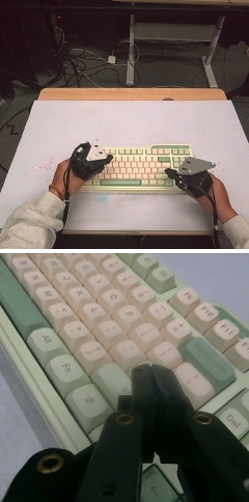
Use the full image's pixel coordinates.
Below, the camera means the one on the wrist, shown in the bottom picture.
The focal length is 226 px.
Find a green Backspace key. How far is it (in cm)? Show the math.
Pixel: (207, 363)
Edge pixels: (187, 340), (228, 384)
Size in pixels = √((228 - 187)² + (384 - 340)²) = 60 px
True size ≈ 3.7 cm
Distance = focal length · true size / size in pixels = 226 · 3.7 / 60 = 13.9 cm
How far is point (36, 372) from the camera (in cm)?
12.7
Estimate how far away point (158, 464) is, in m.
0.097
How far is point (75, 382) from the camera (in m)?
0.120
